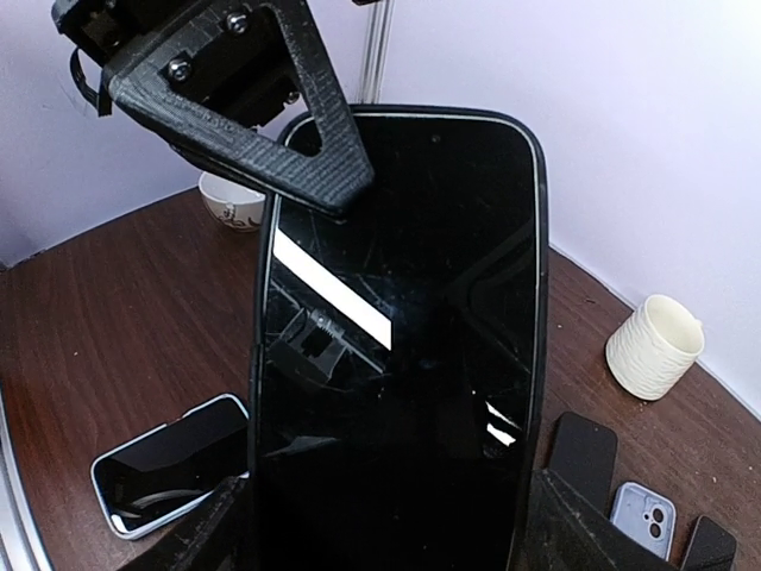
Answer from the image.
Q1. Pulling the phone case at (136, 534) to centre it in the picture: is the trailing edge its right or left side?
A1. Left

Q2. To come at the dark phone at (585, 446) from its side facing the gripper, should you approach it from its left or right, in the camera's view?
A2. Left

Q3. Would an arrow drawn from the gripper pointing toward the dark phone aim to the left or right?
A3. Right

